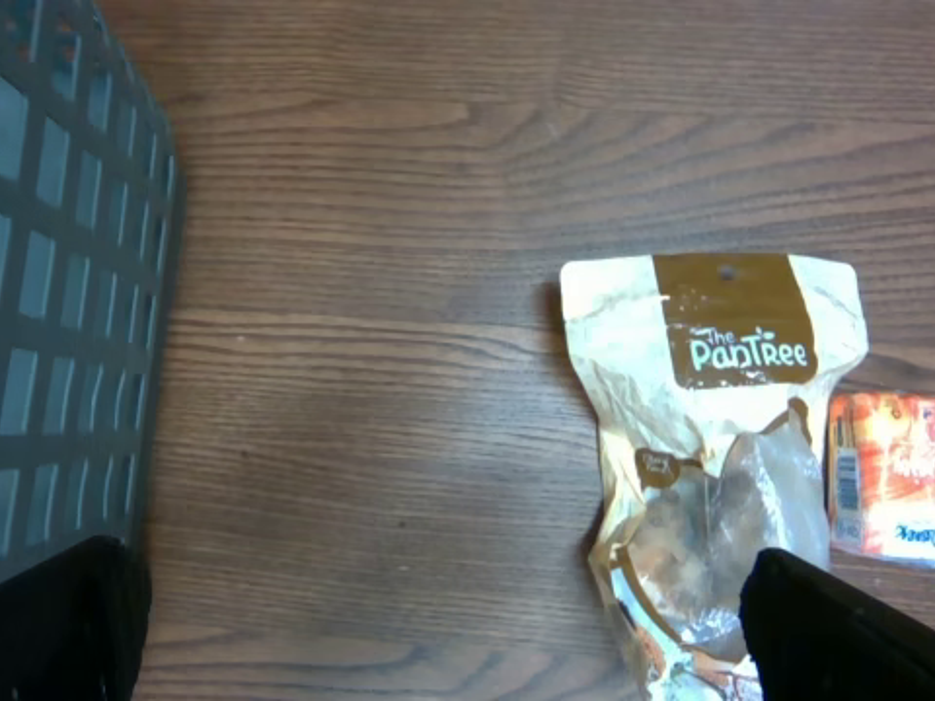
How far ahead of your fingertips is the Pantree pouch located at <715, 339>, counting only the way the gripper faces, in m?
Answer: I'd say 0.184 m.
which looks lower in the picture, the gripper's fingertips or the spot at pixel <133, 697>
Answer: In the picture, the spot at pixel <133, 697> appears lower than the gripper's fingertips.
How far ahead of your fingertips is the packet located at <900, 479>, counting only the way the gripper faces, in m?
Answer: I'd say 0.164 m.
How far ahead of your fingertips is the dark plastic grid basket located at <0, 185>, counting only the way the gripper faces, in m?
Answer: I'd say 0.107 m.
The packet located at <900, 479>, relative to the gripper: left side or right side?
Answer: Right, that's it.
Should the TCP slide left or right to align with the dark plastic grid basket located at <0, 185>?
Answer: I'm going with left.
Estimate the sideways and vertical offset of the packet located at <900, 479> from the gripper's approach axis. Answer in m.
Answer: The in-plane displacement from the gripper axis to the packet located at <900, 479> amounts to 0.214 m right and 0.108 m down.
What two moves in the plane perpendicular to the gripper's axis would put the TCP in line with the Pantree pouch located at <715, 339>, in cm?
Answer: It's 12.3 cm right and 4.6 cm down in the gripper's frame.
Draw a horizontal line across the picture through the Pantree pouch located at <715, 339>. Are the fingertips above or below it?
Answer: In the picture, the fingertips are below the Pantree pouch located at <715, 339>.
